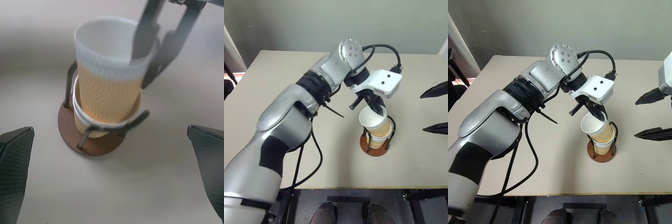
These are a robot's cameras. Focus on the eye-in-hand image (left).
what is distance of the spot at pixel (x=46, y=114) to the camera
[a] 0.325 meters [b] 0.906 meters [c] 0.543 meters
[a]
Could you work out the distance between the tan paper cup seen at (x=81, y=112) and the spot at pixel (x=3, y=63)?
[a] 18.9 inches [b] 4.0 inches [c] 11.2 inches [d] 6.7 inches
[d]
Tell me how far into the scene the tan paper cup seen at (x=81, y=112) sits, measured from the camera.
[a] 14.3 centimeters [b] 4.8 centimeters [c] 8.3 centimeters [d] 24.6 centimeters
[d]
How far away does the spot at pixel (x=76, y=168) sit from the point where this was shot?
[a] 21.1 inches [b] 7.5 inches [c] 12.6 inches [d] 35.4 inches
[c]
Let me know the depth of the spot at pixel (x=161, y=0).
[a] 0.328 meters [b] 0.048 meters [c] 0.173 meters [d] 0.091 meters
[c]
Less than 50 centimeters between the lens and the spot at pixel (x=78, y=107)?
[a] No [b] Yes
[b]
